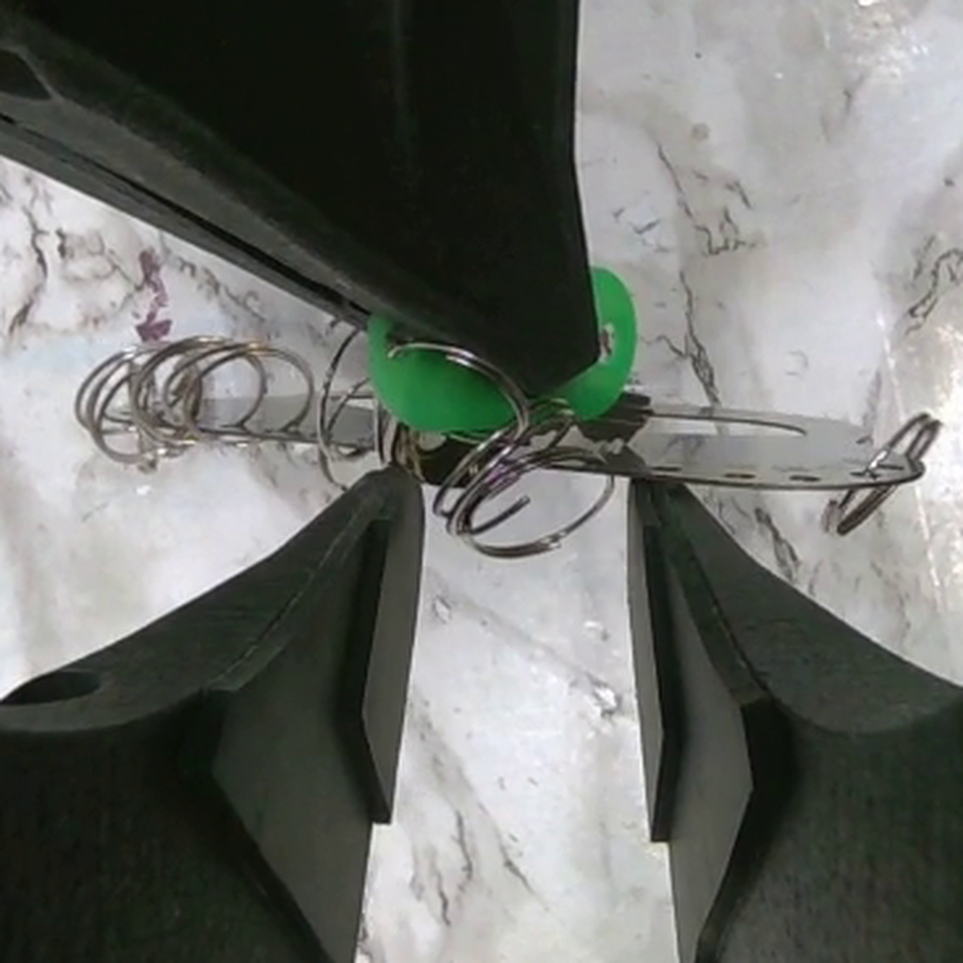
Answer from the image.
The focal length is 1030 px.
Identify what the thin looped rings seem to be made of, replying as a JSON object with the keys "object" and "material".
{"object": "thin looped rings", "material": "metal"}
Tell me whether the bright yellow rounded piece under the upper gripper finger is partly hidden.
It's green, not yellow, and partly hidden.
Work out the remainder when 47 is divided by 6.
The remainder is 5.
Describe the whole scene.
Three dark gripper fingers close in around a cluster of silvery rings, a flat grey strip and a rounded green piece. The items are above a pale surface with a grey, marble-like pattern.
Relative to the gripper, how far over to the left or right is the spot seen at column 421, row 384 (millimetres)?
left: 11 mm
